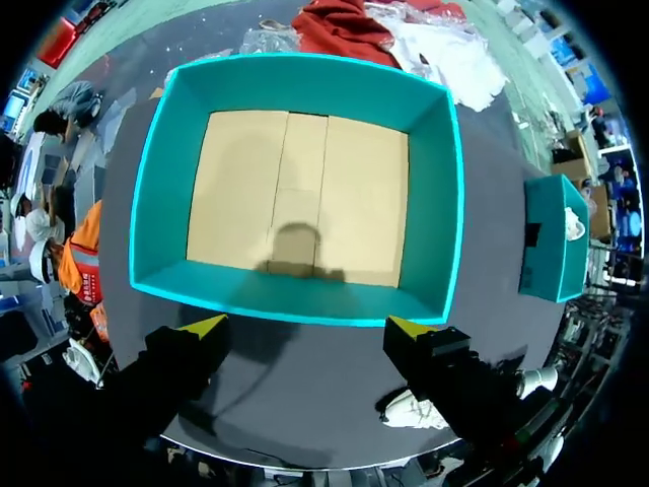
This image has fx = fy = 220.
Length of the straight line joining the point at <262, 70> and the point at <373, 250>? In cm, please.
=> 31cm
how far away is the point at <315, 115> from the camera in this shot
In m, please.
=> 0.31m
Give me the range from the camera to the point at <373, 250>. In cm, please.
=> 33cm
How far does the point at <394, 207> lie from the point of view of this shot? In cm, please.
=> 33cm
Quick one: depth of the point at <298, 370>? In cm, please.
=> 34cm
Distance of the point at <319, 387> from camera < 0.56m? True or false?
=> true
